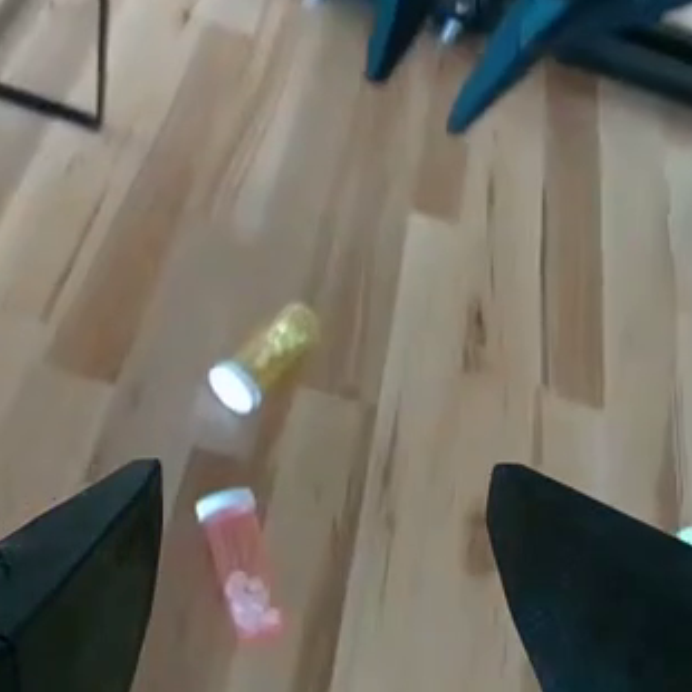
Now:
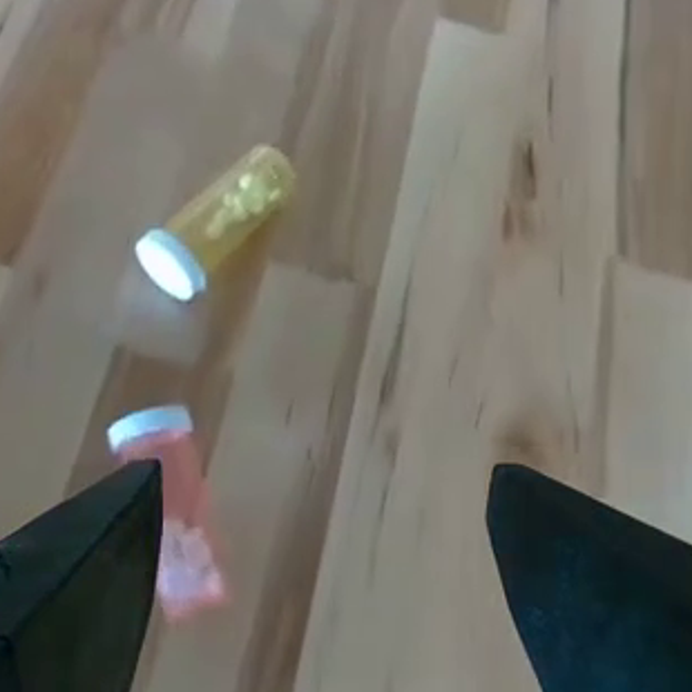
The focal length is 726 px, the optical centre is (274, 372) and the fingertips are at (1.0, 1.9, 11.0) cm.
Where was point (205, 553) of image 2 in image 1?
[264, 596]
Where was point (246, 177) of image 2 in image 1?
[283, 325]
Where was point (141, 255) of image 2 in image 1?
[212, 379]
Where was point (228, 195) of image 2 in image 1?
[271, 337]
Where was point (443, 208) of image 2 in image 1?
[420, 350]
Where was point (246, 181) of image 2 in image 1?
[283, 328]
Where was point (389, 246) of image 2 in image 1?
[384, 376]
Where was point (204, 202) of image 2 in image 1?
[256, 342]
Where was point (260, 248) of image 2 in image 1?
[292, 377]
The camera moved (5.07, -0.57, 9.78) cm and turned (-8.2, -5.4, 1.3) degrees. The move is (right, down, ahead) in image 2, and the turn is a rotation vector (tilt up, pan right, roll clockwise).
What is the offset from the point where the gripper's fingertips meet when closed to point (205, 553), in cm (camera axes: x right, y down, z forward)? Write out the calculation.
Match in image 1: (264, 596)
Lens distortion: small
With the camera's turn undone = (264, 596) rotated by (8.2, 5.4, -1.3) degrees = (336, 486)
Shift in x = 336 - 205 = 131 px
Pixels from centre = 336 - 274 = 62 px
Depth = (focal length * move right - pixels from centre * move ahead) / shift = (726 * 5.07 - 62 * 9.78) / 131 = (3680.82 - 606.36) / 131 = 3074.46 / 131 = 23.5 cm
Right of the camera = (x - centre x) * depth / focal length = (205 - 274) * 23.5 / 726 = -2.2 cm
Down from the camera = (y - centre y) * depth / focal length = (553 - 372) * 23.5 / 726 = 5.9 cm
Offset = (right, down, depth) - fingertips = (-2.2, 5.9, 23.5) - (1.0, 1.9, 11.0) = (-3.2, 4.0, 12.5) cm
Would the fingertips close on that exact spot? no
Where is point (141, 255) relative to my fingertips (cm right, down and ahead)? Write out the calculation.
Match in image 1: (212, 379)
Lens distortion: small
With the camera's turn undone = (212, 379) rotated by (8.2, 5.4, -1.3) degrees = (279, 275)
Shift in x = 279 - 141 = 138 px
Pixels from centre = 279 - 274 = 5 px
Depth = (focal length * move right - pixels from centre * move ahead) / shift = (726 * 5.07 - 5 * 9.78) / 138 = (3680.82 - 48.9) / 138 = 3631.92 / 138 = 26.3 cm
Right of the camera = (x - centre x) * depth / focal length = (141 - 274) * 26.3 / 726 = -4.8 cm
Down from the camera = (y - centre y) * depth / focal length = (255 - 372) * 26.3 / 726 = -4.2 cm
Offset = (right, down, depth) - fingertips = (-4.8, -4.2, 26.3) - (1.0, 1.9, 11.0) = (-5.8, -6.1, 15.3) cm
Would the fingertips close on that exact spot? no
